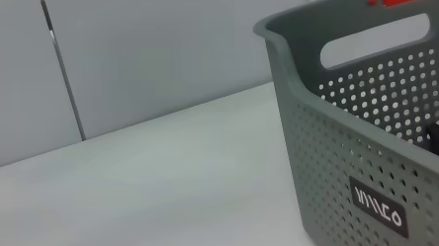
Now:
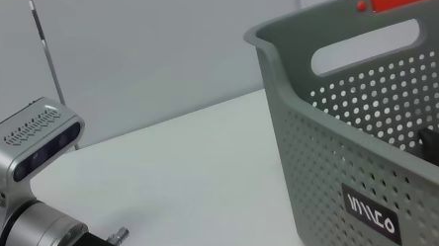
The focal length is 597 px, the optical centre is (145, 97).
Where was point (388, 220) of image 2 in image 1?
[395, 213]
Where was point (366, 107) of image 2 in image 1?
[374, 101]
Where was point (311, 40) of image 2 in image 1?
[321, 32]
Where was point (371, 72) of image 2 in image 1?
[380, 66]
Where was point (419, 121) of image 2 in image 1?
[427, 116]
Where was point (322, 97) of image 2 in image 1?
[331, 90]
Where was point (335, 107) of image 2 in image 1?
[343, 100]
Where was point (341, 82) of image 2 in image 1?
[350, 76]
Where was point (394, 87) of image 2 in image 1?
[402, 81]
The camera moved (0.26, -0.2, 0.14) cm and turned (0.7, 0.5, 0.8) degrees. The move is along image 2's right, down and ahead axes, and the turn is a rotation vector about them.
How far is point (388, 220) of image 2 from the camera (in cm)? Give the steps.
Match in image 1: (395, 213)
Lens distortion: small
Without the rotation = (395, 213) rotated by (-0.7, -0.5, -0.8) degrees = (391, 217)
Disparity in x = 391 - 388 = 3 px, too small to triangulate
Depth: about 36.1 cm
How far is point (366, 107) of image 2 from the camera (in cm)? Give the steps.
Match in image 1: (374, 101)
Lens distortion: small
Without the rotation = (374, 101) rotated by (-0.7, -0.5, -0.8) degrees = (368, 105)
Disparity in x = 368 - 366 = 2 px, too small to triangulate
Depth: about 56.3 cm
